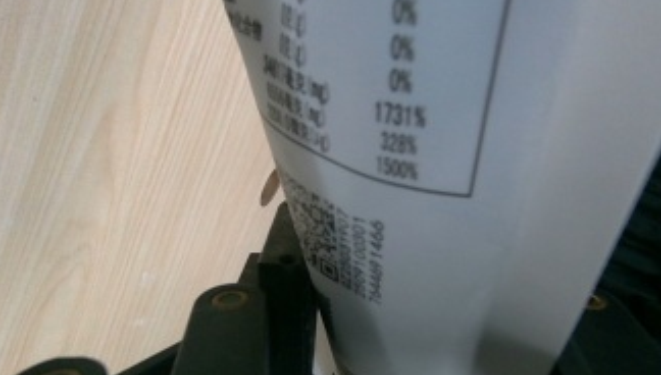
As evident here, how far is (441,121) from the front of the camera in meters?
0.048

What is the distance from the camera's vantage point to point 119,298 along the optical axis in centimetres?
29.5

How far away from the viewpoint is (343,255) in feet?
0.218

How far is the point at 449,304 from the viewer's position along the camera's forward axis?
0.210 ft

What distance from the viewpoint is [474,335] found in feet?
0.219

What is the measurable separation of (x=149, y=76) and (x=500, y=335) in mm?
220

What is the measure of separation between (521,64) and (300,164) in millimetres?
30

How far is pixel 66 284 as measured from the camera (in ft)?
0.784

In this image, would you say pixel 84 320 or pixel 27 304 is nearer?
pixel 27 304

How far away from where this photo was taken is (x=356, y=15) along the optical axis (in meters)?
0.045

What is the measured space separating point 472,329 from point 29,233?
0.681ft

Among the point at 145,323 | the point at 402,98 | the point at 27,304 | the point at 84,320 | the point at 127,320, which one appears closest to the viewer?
the point at 402,98

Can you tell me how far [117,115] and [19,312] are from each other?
107 mm

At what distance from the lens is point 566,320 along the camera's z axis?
0.193 feet

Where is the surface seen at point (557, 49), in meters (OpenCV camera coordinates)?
(0.022, -0.013, 0.042)

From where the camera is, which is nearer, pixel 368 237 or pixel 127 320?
pixel 368 237

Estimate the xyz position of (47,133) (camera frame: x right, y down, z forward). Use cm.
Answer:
(-11.8, -2.3, 18.9)

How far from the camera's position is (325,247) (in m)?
0.068

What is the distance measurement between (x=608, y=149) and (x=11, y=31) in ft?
0.613

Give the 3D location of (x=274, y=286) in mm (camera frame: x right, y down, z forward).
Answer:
(-10, 18, 81)

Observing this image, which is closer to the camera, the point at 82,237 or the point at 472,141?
the point at 472,141

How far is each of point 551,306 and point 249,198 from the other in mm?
396

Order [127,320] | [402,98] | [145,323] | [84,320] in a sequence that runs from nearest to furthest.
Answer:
1. [402,98]
2. [84,320]
3. [127,320]
4. [145,323]
